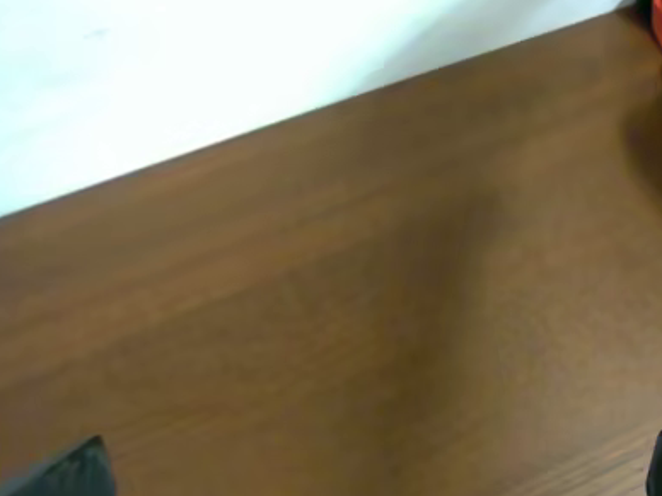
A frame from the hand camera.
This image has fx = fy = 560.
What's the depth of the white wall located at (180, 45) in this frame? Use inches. 16.9 in
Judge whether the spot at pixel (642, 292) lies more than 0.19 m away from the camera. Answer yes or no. yes
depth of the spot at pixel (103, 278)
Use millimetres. 472 mm
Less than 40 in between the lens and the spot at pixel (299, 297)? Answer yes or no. yes
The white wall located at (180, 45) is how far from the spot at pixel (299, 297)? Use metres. 0.212 m
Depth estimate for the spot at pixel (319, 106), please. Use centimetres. 54.9 cm
